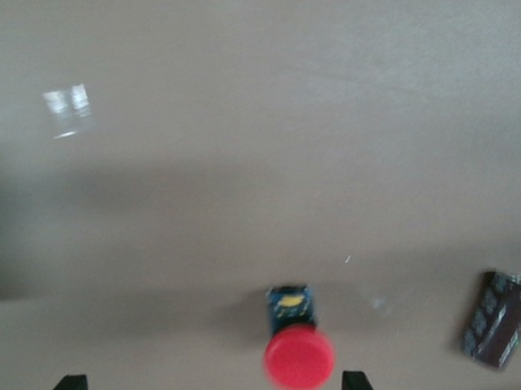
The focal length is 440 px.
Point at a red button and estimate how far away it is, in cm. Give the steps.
Position in the image: (300, 354)
Endpoints: (274, 384), (322, 336)
Apparent size = sqrt((322 - 274)^2 + (384 - 336)^2) = 68 px
Physical size ≈ 3.8 cm
Depth = focal length * physical size / apparent size = 440 * 3.8 / 68 = 24.6 cm
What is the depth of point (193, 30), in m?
0.276
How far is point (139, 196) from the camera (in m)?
0.299
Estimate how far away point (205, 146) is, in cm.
29.2
